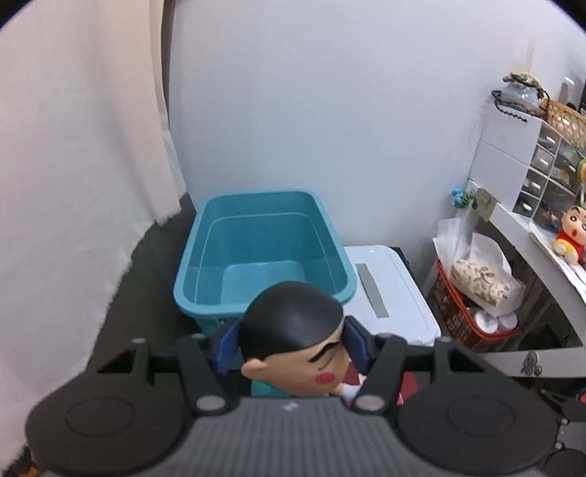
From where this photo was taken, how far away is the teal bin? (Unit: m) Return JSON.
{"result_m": 0.526}
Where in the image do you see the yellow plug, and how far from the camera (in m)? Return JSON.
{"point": null, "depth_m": null}
